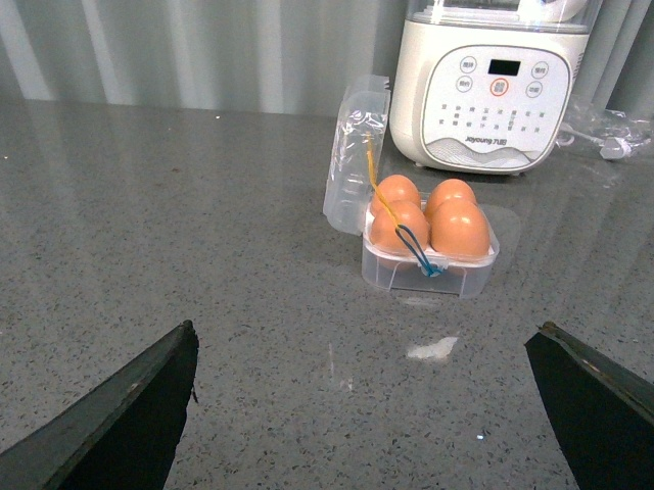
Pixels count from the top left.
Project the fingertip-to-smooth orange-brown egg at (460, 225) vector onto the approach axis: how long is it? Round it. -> 18 centimetres.
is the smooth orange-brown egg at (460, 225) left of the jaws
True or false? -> False.
